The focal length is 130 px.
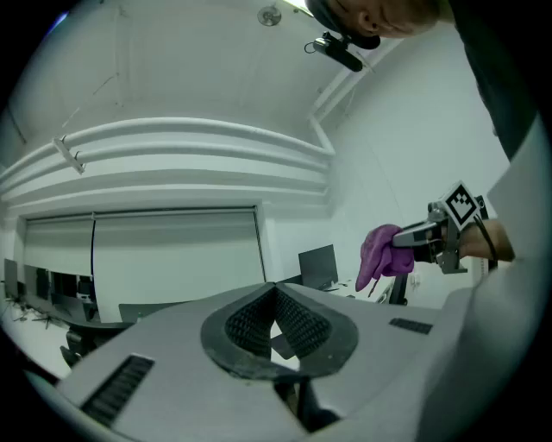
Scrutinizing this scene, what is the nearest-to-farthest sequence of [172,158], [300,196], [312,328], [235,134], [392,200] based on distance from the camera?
[312,328] < [235,134] < [172,158] < [392,200] < [300,196]

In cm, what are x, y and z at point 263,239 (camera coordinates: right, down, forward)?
(-11.6, 19.3, 129.7)

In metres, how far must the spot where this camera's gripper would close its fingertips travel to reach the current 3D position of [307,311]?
0.045

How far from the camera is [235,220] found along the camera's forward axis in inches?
50.28

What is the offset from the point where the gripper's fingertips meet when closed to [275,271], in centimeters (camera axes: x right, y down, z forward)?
(-0.2, 39.5, 98.8)

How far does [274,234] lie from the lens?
1192 millimetres

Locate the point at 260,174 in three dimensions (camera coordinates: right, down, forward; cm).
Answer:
(-13.5, -43.9, 120.4)

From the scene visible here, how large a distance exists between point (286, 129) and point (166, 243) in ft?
6.540

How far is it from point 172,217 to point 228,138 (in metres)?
0.949

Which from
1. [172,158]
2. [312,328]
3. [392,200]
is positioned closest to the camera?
[312,328]

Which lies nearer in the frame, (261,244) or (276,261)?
(276,261)

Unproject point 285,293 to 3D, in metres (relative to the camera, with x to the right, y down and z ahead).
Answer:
(0.008, 0.054, 0.088)

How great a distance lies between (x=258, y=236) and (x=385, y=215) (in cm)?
133.8

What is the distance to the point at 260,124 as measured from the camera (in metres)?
1.469

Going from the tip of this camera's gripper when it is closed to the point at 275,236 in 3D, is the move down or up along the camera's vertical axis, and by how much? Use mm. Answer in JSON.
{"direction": "down", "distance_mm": 91}

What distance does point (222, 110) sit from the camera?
4.252ft

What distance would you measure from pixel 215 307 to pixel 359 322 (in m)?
0.080

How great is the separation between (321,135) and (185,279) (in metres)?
1.926

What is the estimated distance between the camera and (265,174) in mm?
1217

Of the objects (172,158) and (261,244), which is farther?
(261,244)

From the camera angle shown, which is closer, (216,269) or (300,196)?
(216,269)

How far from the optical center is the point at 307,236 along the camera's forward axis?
1393mm

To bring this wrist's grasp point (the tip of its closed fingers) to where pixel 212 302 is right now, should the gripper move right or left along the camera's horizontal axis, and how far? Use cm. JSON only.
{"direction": "left", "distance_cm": 4.9}

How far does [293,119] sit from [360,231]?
1837 mm

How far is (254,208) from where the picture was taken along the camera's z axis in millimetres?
1390

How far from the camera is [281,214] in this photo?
1.318m

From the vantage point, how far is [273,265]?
1.124 metres
